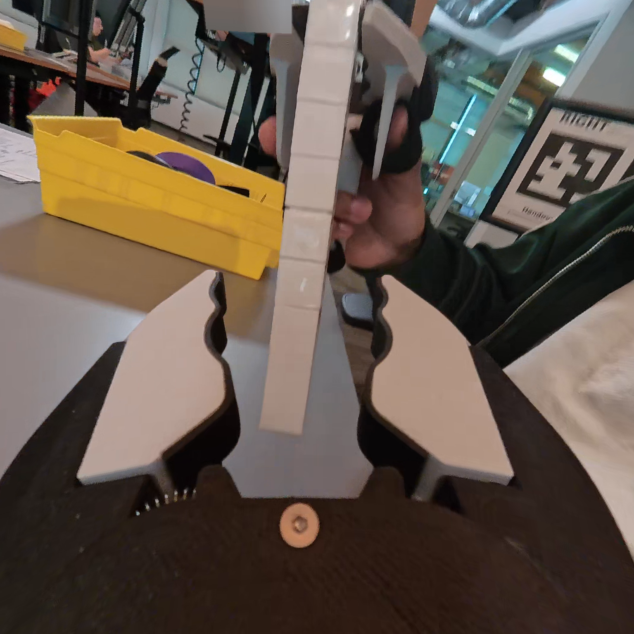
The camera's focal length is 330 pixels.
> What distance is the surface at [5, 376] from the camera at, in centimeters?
Close to 19.7 cm.
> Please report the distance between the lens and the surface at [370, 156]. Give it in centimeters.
Roughly 18.0 cm.
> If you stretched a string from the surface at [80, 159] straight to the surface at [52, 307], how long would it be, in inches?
I get 7.3 in.
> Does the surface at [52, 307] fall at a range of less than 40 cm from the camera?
Yep.
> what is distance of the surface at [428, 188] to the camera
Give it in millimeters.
About 4616 mm.
